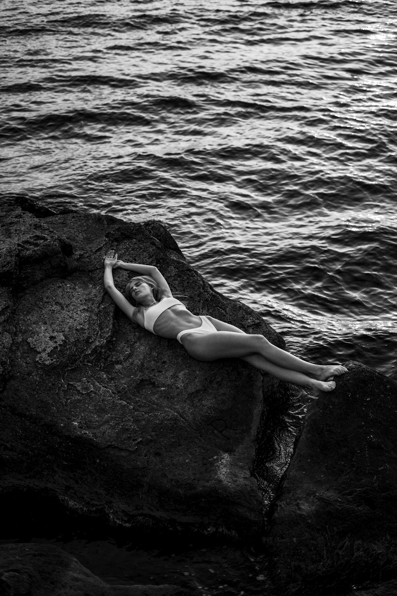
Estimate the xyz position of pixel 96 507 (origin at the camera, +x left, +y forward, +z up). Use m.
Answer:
(1.21, 6.99, -2.48)

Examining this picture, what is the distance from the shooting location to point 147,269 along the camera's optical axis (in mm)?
8906

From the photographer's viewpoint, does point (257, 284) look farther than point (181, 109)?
No

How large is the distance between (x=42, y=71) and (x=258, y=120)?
9235 millimetres

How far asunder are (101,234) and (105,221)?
291 mm

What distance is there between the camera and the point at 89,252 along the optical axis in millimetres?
9039

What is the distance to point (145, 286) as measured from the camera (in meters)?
8.44

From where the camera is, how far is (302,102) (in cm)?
2052

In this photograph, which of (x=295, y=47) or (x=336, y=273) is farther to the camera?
(x=295, y=47)

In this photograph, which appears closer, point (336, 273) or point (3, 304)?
point (3, 304)

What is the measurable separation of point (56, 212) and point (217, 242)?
445 centimetres

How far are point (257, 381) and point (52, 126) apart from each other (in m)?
14.4

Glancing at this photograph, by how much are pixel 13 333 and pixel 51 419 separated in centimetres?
130

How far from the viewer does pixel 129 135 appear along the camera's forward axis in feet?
61.5

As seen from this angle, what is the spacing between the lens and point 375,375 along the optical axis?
24.0ft

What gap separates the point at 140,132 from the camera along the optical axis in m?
18.9

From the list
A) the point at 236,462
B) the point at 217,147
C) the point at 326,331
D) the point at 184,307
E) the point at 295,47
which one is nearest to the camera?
the point at 236,462

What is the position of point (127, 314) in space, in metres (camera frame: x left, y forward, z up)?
(1.00, 8.26, -0.24)

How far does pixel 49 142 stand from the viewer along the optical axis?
61.0ft

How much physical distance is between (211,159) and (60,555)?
13.5 m

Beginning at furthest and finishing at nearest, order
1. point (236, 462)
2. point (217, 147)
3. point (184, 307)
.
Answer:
point (217, 147) > point (184, 307) > point (236, 462)

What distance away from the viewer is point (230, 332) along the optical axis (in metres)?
7.74

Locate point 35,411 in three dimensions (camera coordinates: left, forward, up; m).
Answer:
(1.98, 7.20, -1.38)
